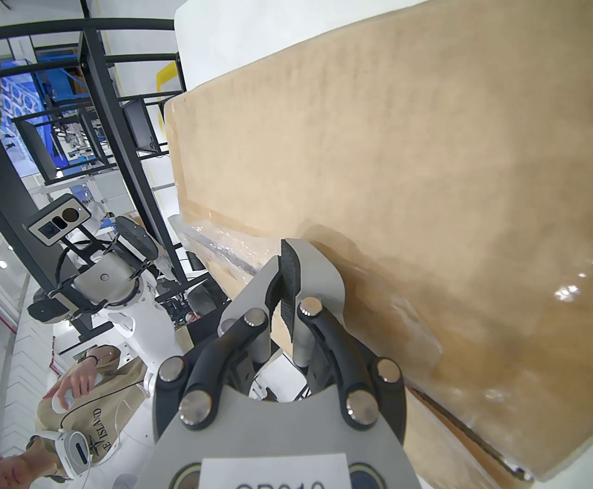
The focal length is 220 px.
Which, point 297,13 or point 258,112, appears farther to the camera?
point 297,13

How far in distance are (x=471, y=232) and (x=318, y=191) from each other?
56mm

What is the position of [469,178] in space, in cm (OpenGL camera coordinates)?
(4.6, 1.7, -5.6)

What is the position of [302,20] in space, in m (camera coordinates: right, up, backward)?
(0.012, 0.252, -0.233)

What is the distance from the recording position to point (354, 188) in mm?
84

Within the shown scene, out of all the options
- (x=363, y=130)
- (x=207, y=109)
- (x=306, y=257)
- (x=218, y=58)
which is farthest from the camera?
(x=218, y=58)

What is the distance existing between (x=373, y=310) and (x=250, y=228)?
0.094m

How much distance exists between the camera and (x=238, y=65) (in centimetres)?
33.9

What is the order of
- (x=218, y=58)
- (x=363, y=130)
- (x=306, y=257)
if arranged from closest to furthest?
(x=363, y=130) → (x=306, y=257) → (x=218, y=58)

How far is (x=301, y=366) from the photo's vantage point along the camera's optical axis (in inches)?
3.54

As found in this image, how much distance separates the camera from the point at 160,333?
0.426 metres

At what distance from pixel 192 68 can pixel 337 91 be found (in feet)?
1.758

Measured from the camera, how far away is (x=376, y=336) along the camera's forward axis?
0.338 ft

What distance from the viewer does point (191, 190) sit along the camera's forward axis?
22.0 centimetres

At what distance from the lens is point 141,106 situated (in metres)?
1.305

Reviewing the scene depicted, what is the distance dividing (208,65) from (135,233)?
0.365 metres

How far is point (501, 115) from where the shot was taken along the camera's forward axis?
0.151 feet

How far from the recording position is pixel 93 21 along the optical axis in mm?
434

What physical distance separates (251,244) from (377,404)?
0.400 ft

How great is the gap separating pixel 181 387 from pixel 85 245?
334 mm

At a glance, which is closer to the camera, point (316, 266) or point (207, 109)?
point (316, 266)

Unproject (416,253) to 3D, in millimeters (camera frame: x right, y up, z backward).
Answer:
(42, -3, -75)

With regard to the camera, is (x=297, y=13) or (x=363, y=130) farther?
(x=297, y=13)
